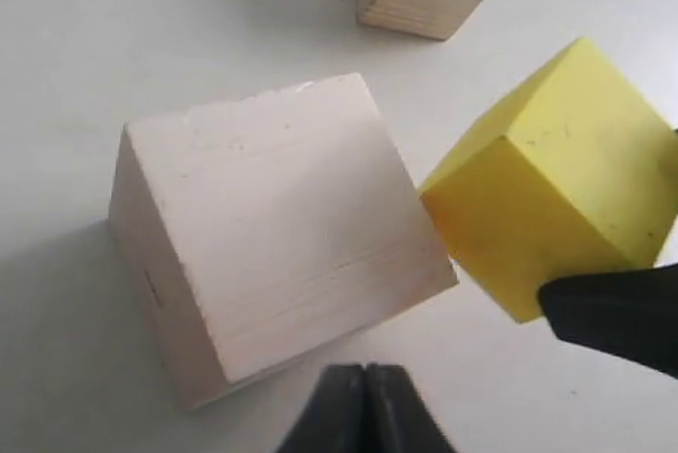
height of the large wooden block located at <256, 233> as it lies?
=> Approximately 0.080 m
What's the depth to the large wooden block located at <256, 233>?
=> Approximately 0.207 m
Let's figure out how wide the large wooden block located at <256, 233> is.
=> Approximately 0.100 m
